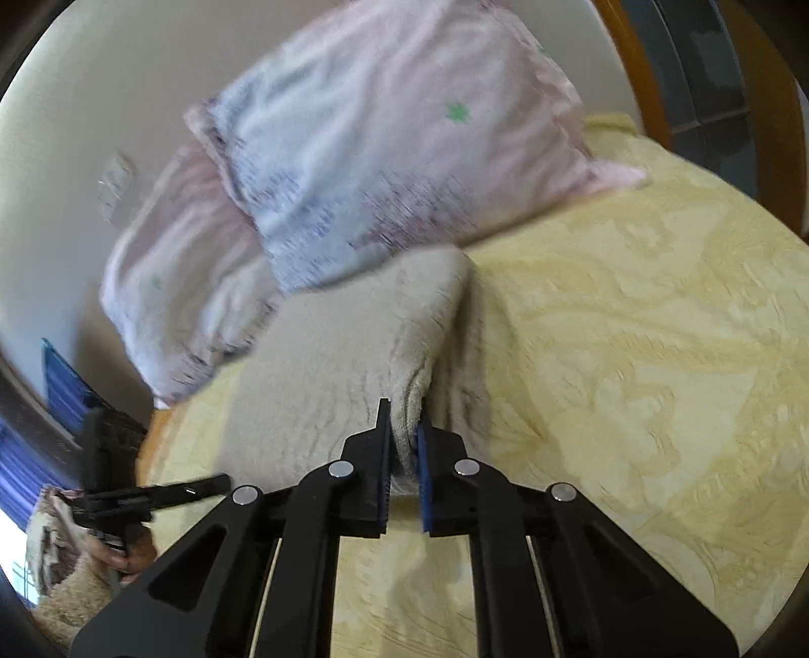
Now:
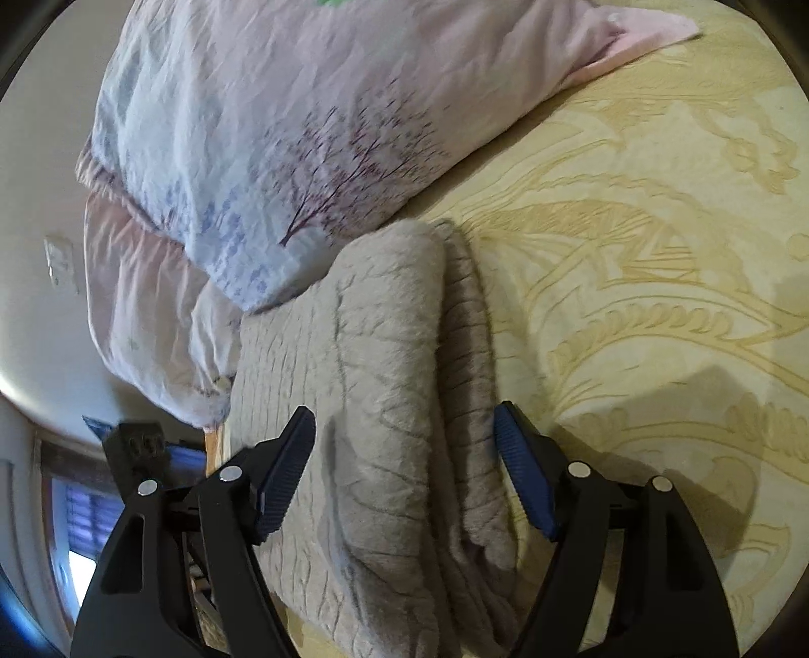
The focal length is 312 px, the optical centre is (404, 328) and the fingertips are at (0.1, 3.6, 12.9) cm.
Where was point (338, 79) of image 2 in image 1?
[441, 164]
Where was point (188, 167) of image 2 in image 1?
[313, 168]
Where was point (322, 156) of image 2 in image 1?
[413, 203]
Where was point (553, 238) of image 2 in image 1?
[528, 276]
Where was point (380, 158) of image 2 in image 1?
[442, 216]
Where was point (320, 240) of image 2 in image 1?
[380, 254]
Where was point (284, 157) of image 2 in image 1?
[389, 194]
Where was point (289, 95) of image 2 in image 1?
[410, 161]
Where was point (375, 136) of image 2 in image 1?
[446, 203]
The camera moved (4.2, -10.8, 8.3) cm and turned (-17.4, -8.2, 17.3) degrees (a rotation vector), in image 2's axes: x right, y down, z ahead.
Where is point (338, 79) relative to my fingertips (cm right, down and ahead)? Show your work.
In image 1: (441, 164)
Lens distortion: too large to triangulate
Estimated depth ~ 11.9 cm
Right of the camera ~ -3.4 cm
Down from the camera ~ -12.7 cm
Offset = (right, down, depth) - fingertips = (-3.4, -12.7, 11.9) - (0.1, 3.6, 12.9) = (-3.5, -16.3, -1.0) cm
Between the fingers? no
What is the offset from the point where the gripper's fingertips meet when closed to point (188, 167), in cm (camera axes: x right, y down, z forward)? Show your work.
In image 1: (313, 168)
Lens distortion: too large to triangulate
Estimated depth ~ 16.7 cm
Right of the camera ~ -16.0 cm
Down from the camera ~ -11.9 cm
Offset = (right, down, depth) - fingertips = (-16.0, -11.9, 16.7) - (0.1, 3.6, 12.9) = (-16.1, -15.5, 3.8) cm
Between the fingers? no
